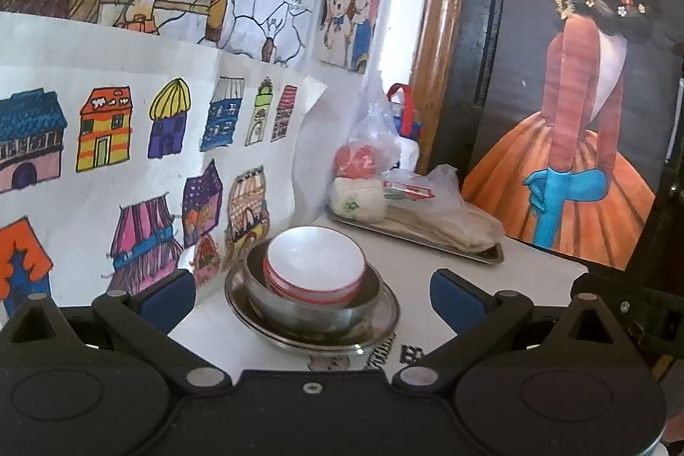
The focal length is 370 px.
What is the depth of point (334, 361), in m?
0.29
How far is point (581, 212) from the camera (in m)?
0.80
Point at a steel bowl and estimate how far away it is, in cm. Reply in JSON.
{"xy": [285, 313], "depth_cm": 27.6}
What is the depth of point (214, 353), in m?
0.27
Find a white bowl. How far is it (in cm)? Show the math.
Pixel: (312, 261)
Edges: (268, 245), (361, 278)
Size in pixels = sqrt((361 - 268)^2 + (278 - 245)^2) = 99 px
Real size ≈ 8.8 cm
Distance = focal length * real size / size in pixels = 370 * 8.8 / 99 = 32.9 cm
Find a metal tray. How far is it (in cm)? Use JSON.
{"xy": [491, 256], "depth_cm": 52.3}
